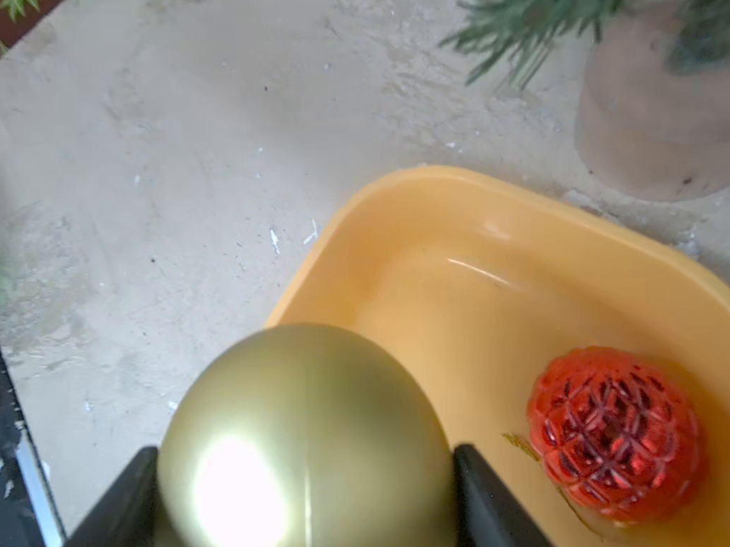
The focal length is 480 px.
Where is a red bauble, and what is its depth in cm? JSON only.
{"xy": [615, 433], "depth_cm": 16.0}
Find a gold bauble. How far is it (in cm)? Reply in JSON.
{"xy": [307, 493], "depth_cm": 7.1}
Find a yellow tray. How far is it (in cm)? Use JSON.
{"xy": [468, 271], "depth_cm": 24.6}
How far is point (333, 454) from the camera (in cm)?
7.3
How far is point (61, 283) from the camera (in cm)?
34.7
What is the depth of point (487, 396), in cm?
21.9
